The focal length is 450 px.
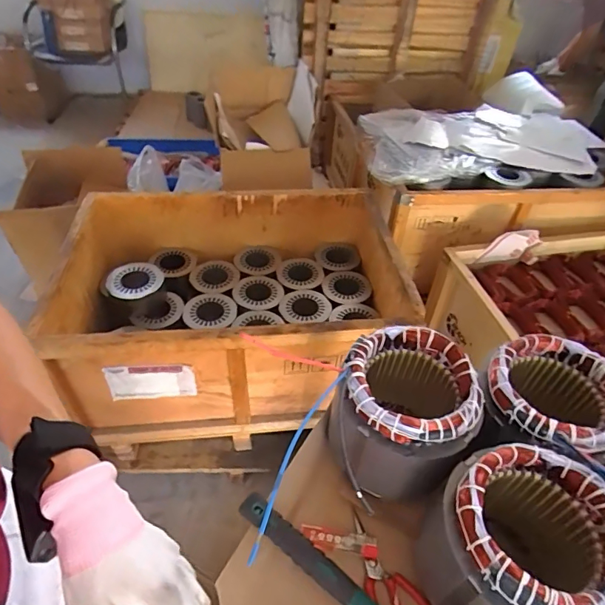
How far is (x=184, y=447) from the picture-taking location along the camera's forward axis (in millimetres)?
1239

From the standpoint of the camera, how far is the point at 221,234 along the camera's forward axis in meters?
1.384

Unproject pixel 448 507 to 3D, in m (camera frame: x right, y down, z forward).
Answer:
(0.132, 0.185, 0.403)

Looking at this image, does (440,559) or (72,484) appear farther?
(440,559)

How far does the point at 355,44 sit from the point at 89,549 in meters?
2.248

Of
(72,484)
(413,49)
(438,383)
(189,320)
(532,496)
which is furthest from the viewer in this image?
(413,49)

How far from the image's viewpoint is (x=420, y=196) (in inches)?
52.37

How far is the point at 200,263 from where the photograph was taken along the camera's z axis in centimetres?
132.9

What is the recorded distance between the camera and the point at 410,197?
133.1cm

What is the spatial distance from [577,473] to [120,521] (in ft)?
1.256

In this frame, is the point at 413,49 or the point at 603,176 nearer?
the point at 603,176

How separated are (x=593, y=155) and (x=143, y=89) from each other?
2240 mm

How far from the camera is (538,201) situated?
4.607 feet

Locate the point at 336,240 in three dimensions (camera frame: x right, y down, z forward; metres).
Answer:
(0.106, -0.194, 1.408)

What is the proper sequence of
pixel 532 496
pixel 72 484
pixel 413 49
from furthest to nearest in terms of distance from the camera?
pixel 413 49, pixel 532 496, pixel 72 484

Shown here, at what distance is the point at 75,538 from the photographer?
276 millimetres

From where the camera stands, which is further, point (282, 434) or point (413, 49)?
point (413, 49)

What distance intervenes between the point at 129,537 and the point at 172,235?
112.5cm

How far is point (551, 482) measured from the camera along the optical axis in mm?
422

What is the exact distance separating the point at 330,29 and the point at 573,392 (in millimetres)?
1910

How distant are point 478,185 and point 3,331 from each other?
134.6cm

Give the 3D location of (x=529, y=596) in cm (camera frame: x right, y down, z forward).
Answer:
(16.8, 21.8, 33.2)

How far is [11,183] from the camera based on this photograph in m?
2.117
